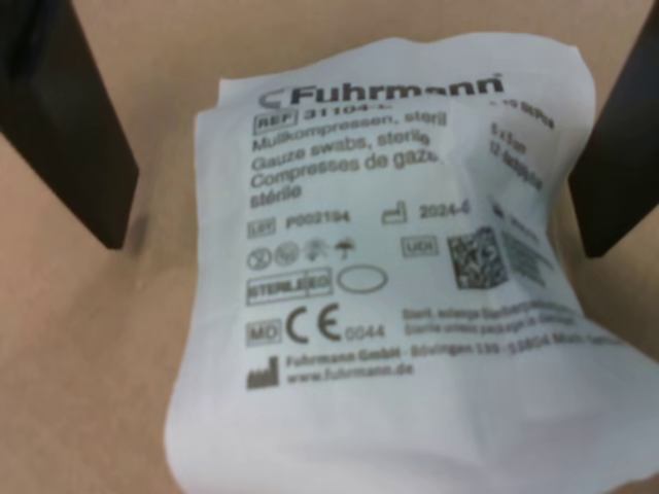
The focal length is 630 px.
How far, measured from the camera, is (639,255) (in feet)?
0.411

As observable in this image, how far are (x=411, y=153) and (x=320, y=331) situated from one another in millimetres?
31

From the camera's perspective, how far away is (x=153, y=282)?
120mm

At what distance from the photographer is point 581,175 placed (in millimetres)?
115

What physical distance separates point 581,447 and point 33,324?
0.093m

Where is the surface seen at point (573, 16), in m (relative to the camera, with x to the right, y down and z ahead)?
(0.058, -0.056, 0.156)

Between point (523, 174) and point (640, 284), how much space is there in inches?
1.65

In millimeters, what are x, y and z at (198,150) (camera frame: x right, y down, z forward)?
(-23, -16, 109)

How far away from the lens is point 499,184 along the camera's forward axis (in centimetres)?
9.5

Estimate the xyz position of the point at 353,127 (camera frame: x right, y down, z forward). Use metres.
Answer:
(0.003, -0.019, 0.100)

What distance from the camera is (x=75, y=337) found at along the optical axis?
0.115 m

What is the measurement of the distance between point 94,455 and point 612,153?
9.7 centimetres

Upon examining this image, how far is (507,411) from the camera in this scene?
77mm

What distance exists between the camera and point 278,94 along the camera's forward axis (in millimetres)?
113

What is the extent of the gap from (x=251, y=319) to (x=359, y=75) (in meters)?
0.051

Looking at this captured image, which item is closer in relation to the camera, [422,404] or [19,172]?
[422,404]

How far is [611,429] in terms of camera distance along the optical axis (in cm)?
7.7

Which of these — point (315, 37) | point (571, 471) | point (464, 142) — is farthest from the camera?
point (315, 37)

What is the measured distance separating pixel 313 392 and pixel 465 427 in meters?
0.019

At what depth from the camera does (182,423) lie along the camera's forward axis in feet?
0.270

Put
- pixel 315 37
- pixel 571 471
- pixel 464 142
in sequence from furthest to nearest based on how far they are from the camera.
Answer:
pixel 315 37, pixel 464 142, pixel 571 471

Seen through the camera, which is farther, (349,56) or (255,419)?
(349,56)

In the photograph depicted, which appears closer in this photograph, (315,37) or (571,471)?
(571,471)
